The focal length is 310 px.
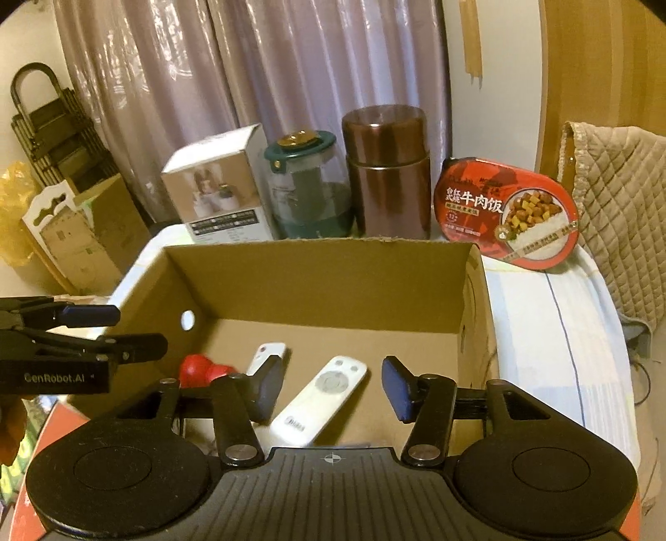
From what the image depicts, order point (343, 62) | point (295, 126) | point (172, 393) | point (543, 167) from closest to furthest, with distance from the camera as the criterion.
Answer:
point (172, 393), point (543, 167), point (343, 62), point (295, 126)

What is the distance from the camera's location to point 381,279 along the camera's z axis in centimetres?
28.7

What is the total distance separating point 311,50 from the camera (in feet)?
3.095

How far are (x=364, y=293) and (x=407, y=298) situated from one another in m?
0.043

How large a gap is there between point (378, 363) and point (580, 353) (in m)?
0.240

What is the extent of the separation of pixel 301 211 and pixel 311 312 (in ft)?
0.493

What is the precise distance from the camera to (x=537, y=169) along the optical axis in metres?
0.400

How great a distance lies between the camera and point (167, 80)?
1.046 meters

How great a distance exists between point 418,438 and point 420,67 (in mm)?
1286

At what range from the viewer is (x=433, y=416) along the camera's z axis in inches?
2.81

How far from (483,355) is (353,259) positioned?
142 mm

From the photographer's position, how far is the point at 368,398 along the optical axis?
295 millimetres

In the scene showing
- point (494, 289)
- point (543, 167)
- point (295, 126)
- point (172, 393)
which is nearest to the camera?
point (172, 393)

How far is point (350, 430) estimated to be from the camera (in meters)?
0.275

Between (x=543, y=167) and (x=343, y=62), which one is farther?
(x=343, y=62)

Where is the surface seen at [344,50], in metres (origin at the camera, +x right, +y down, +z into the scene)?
(0.043, -0.894, 0.919)

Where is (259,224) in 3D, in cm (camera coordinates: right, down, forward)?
(-10.5, -9.1, 43.7)

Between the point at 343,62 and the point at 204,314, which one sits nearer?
the point at 204,314

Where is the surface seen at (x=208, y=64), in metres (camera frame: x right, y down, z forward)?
(-0.532, -0.958, 1.000)

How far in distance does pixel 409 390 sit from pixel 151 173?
71.16 inches

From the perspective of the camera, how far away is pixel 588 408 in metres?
0.221

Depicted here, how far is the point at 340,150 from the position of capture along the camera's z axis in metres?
0.396

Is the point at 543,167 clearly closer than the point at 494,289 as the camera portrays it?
No
